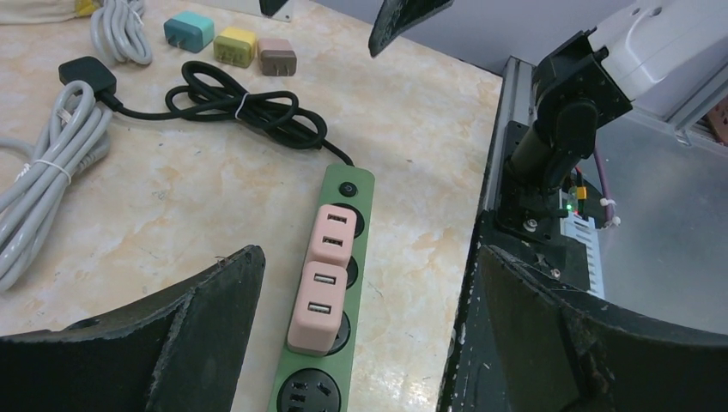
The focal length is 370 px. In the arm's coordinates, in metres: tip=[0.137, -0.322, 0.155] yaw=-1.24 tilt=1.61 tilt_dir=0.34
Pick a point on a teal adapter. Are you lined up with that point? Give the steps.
Teal adapter: pixel (188, 27)
Where the gripper would land if lowered straight down: (343, 330)
Offset right in the image: about -0.199 m
Offset up in the image: about 0.357 m
Image right, in the arm's axes = (cos(yaw), sin(yaw)) = (cos(-1.24), sin(-1.24)) = (0.325, -0.946)
Image up, in the arm's axes = (-sin(yaw), cos(yaw)) = (0.946, 0.325)
Move = offset right * image right + offset up * image up = -0.199 * (0.325, -0.946) + 0.357 * (0.946, 0.325) = (0.273, 0.304) m
Target = tip + move = (0.137, -0.322) + (0.273, 0.304) = (0.410, -0.018) m
Length of the move = sqrt(0.273^2 + 0.304^2) = 0.409 m
Lined up (within 0.02 m)? 0.409 >= 0.02, so no
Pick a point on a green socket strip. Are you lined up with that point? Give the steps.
Green socket strip: pixel (344, 176)
Where the gripper would land if lowered straight down: (343, 330)
Offset right in the image: about -0.001 m
Offset up in the image: about 0.159 m
Image right, in the arm's axes = (cos(yaw), sin(yaw)) = (cos(-1.24), sin(-1.24)) = (0.325, -0.946)
Image up, in the arm's axes = (-sin(yaw), cos(yaw)) = (0.946, 0.325)
Move = offset right * image right + offset up * image up = -0.001 * (0.325, -0.946) + 0.159 * (0.946, 0.325) = (0.150, 0.053) m
Target = tip + move = (0.137, -0.322) + (0.150, 0.053) = (0.287, -0.269) m
Length of the move = sqrt(0.150^2 + 0.053^2) = 0.159 m
Lined up (within 0.02 m)? 0.159 >= 0.02, so no
